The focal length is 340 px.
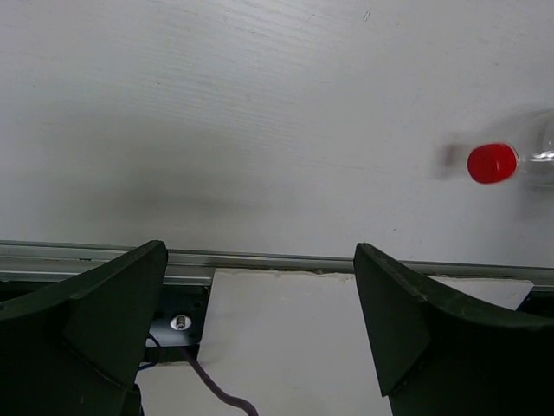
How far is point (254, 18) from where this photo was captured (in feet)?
0.713

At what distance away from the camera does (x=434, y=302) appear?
3.19 inches

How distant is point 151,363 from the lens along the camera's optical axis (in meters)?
0.341

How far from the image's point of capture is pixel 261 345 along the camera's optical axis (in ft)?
1.190

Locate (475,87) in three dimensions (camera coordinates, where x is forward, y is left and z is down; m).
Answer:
(0.277, -0.169, -0.102)

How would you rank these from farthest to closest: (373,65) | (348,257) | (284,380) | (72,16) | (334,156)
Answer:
(284,380) > (348,257) > (334,156) > (373,65) > (72,16)

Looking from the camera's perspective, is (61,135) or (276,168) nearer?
(61,135)

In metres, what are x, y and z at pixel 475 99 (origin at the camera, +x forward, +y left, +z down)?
(0.283, -0.173, -0.094)

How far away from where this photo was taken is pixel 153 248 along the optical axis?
0.451 ft

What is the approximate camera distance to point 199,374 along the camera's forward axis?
344 mm

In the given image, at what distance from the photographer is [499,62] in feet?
0.891

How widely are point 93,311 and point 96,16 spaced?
0.185m

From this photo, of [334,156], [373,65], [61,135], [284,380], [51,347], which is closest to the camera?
[51,347]

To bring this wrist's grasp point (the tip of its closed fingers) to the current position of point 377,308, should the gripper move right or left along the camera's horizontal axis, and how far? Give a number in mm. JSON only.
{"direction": "right", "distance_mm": 42}

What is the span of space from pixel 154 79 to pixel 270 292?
0.211 meters

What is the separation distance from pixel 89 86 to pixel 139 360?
17.6 cm

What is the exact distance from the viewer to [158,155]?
24.6 centimetres

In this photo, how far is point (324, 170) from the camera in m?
0.283

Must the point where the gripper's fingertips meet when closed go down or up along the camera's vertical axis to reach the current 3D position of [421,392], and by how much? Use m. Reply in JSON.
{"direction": "down", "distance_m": 0.027}

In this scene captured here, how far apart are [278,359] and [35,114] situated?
1.059ft

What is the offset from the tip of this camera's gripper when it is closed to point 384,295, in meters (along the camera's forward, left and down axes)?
(-0.042, -0.042, 0.010)

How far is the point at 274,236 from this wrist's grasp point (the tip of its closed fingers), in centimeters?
15.6

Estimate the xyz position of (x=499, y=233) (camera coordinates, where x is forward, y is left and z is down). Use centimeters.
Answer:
(37.1, -25.2, 2.5)

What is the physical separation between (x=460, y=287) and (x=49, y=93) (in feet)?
1.428

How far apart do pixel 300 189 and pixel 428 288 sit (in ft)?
0.657

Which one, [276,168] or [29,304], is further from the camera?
[276,168]

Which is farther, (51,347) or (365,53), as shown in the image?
(365,53)
